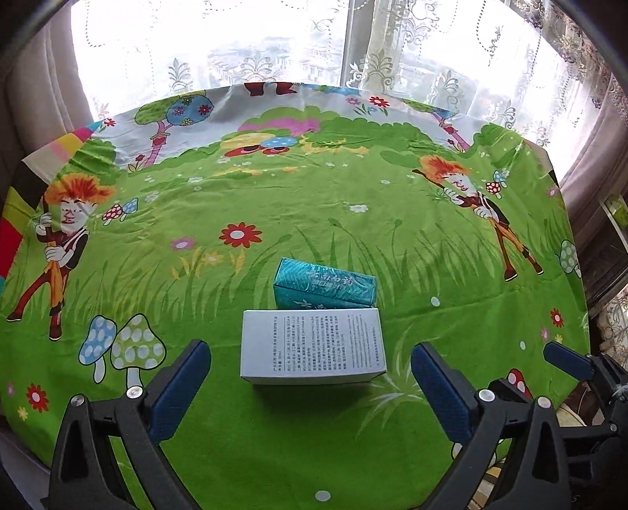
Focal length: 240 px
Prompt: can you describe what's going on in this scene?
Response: a gripper with dark jaws is held over a surface covered in a bright cloth printed with grass, flowers, mushrooms and cartoon figures. two small boxes sit close together near the middle, one white with printed text and one teal. behind them, daylight comes in through sheer patterned curtains.

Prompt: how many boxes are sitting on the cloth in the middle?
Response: two boxes

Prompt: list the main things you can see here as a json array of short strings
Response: ["white box", "teal box", "green cartoon cloth", "lace curtains", "window", "black gripper jaws"]

Prompt: Could you tell me how far apart the white box at (312, 345) and the teal box at (325, 286) really are? Report lengths in metres.
Response: Around 0.041 m, point to point.

Prompt: Does the camera see the teal box at (325, 286) at a greater distance than the green cartoon cloth at (275, 204)?
Response: no

Prompt: What's the depth to the point at (168, 186)? Report lengths in metres.
Response: 0.263 m or so.

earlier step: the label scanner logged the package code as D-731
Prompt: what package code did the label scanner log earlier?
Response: the scanner logged the package code D-731.

